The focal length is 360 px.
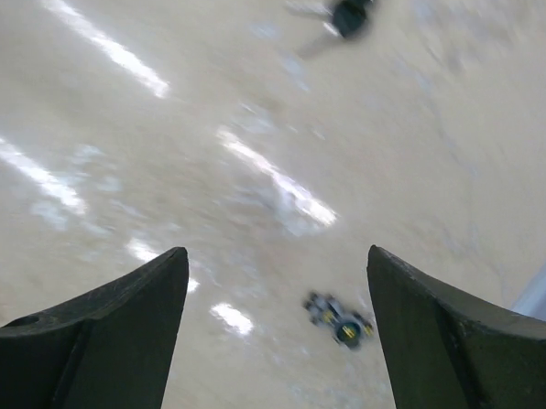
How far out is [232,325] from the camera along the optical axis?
12.17 inches

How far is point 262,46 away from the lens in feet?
0.985

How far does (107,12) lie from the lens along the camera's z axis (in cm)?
29.2

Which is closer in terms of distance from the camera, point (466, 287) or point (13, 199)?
point (13, 199)

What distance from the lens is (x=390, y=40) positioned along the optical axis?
1.003 ft

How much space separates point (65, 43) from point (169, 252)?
25.1 centimetres

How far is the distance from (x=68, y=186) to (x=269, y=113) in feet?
0.578

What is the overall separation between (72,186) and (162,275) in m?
0.224

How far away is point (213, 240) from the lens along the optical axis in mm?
305

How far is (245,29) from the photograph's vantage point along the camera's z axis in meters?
0.299

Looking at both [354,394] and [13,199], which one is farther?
[354,394]

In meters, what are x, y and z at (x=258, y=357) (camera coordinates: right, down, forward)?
(-0.012, 0.134, 0.312)

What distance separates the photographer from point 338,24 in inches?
11.49

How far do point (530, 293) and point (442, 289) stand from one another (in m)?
0.312

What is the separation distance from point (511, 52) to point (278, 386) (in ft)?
1.180

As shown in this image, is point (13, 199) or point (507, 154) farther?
point (507, 154)

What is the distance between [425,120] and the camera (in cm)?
31.1

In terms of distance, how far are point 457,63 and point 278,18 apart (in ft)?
0.525

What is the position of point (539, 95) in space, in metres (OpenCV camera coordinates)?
(0.238, -0.098, 0.316)

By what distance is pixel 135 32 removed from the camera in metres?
0.294

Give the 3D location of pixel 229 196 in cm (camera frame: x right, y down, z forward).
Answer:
(-3.6, -0.7, 30.4)
